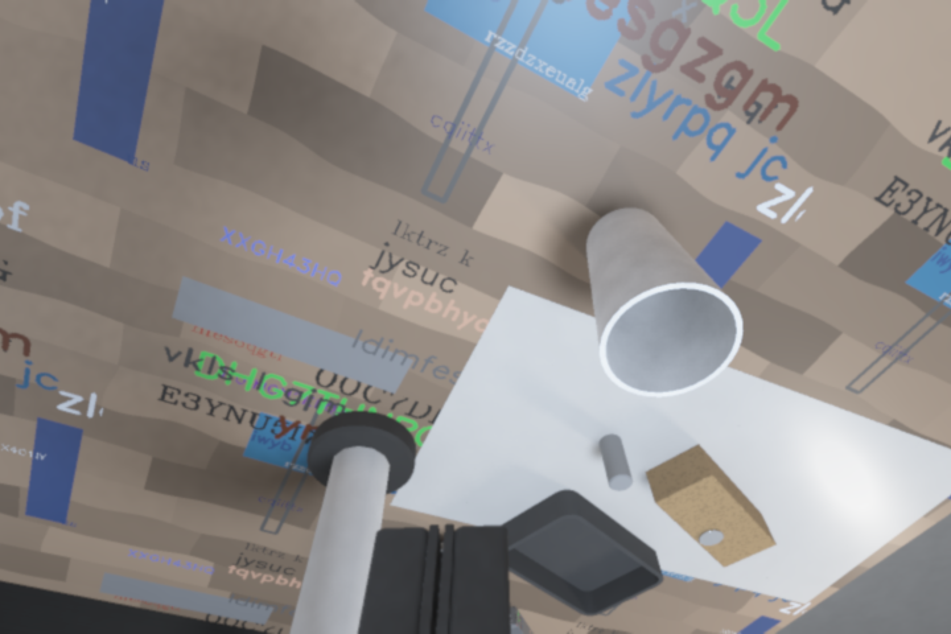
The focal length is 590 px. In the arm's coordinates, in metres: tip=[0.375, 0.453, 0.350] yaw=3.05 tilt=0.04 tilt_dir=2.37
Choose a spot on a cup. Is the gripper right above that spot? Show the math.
Cup: at (661, 324)
Spot straight below the gripper: (462, 91)
Error right in the image: about 0.120 m
Error up in the image: about -0.131 m
Image right, in the arm's axes = (cos(yaw), sin(yaw)) = (cos(3.05), sin(3.05)) = (-0.996, 0.091)
Image up, in the arm's axes = (-sin(yaw), cos(yaw)) = (-0.091, -0.996)
Move = error right * image right + error up * image up = 0.120 * (-0.996, 0.091) + (-0.131) * (-0.091, -0.996) = (-0.108, 0.141) m
Goal = tip + move = (0.375, 0.453) + (-0.108, 0.141) = (0.267, 0.594) m
Distance to move = sqrt((-0.108)^2 + 0.141^2) = 0.178 m
Lined up (within 0.02 m)? 0.178 >= 0.02, so no
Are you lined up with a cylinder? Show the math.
Cylinder: at (616, 462)
Spot straight below the gripper: (462, 91)
Error right in the image: about 0.113 m
Error up in the image: about -0.292 m
Image right, in the arm's axes = (cos(yaw), sin(yaw)) = (cos(3.05), sin(3.05)) = (-0.996, 0.091)
Image up, in the arm's axes = (-sin(yaw), cos(yaw)) = (-0.091, -0.996)
Move = error right * image right + error up * image up = 0.113 * (-0.996, 0.091) + (-0.292) * (-0.091, -0.996) = (-0.086, 0.301) m
Goal = tip + move = (0.375, 0.453) + (-0.086, 0.301) = (0.289, 0.754) m
Distance to move = sqrt((-0.086)^2 + 0.301^2) = 0.313 m
Lined up (within 0.02 m)? 0.313 >= 0.02, so no
